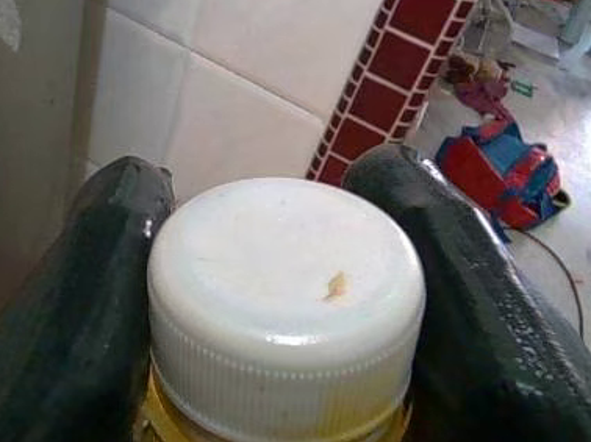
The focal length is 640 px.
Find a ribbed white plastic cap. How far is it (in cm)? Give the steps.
Location: (286, 285)
Edge pixels: (150, 303), (418, 327)
Size in the image = √((418 - 150)² + (327 - 303)²) = 269 px
Actual size ≈ 2.6 cm
Distance = focal length × actual size / size in the image = 640 × 2.6 / 269 = 6.2 cm
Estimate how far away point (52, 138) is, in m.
0.68
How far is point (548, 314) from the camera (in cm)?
6.2
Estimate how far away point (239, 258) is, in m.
0.06
